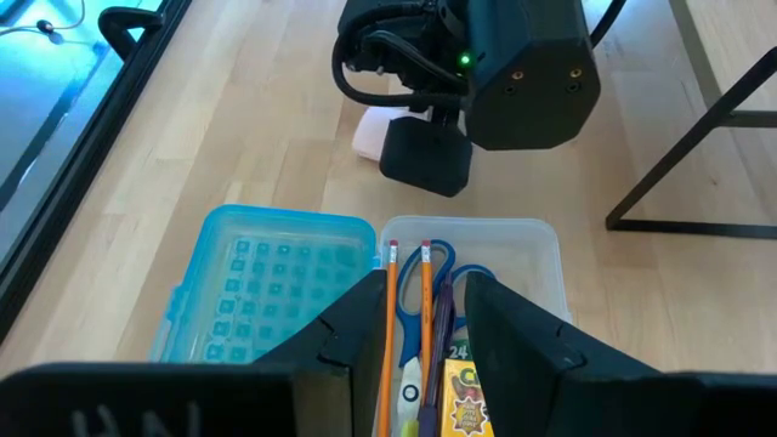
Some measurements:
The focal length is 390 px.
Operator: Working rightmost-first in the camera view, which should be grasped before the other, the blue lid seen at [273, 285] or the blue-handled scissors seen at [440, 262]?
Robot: the blue-handled scissors
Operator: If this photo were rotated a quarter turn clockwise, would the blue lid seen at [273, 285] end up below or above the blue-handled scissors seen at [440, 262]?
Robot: above
